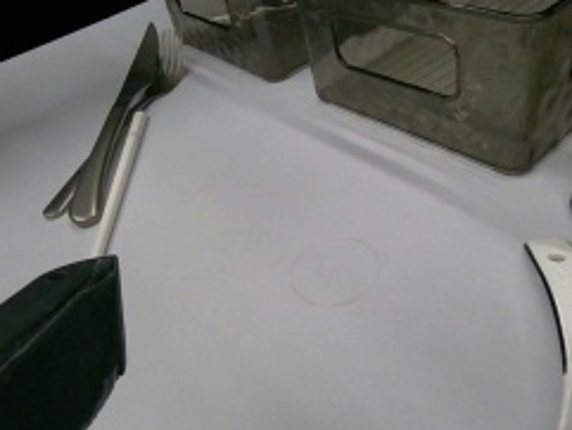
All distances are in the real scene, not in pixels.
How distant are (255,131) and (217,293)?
130 millimetres

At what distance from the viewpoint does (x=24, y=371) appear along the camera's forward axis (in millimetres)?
61

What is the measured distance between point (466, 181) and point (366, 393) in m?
0.12

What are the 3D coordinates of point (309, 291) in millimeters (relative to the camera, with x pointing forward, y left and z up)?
(218, -10, -32)

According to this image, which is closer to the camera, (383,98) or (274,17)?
(383,98)

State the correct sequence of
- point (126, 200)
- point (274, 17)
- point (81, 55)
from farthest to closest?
point (81, 55) → point (274, 17) → point (126, 200)

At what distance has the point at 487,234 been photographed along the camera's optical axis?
0.714 feet

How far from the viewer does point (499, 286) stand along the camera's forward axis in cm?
19.6

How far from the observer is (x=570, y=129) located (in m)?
0.25

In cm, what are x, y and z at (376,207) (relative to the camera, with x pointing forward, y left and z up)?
(24.7, -4.4, 0.3)

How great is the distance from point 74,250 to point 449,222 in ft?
0.63

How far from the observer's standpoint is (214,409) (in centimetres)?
18.7

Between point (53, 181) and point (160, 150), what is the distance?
0.07 meters

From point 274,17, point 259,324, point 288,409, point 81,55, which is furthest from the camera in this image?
point 81,55

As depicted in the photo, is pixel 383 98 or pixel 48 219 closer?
pixel 383 98

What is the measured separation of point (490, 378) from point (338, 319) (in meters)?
0.06

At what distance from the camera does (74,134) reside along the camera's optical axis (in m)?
0.38

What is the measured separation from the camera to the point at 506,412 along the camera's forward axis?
0.16m

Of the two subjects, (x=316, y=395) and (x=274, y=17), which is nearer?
(x=316, y=395)

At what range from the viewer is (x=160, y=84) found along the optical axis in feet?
1.32

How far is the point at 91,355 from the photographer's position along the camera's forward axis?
0.08 metres

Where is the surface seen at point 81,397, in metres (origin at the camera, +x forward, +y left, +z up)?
(0.074, 0.029, -0.026)

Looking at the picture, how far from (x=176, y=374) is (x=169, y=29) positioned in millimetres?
377
